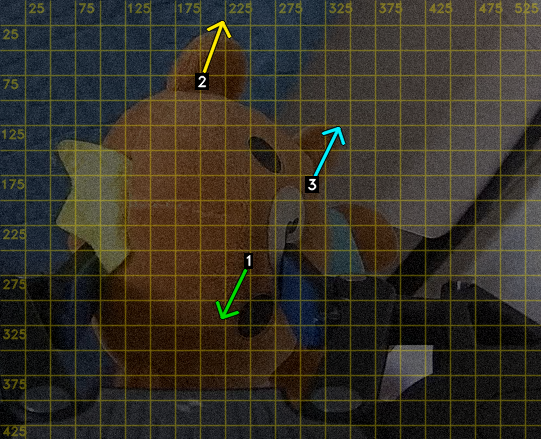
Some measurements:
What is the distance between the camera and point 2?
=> ~27.2 cm
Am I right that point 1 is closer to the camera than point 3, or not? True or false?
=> true
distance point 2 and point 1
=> ~19.8 cm
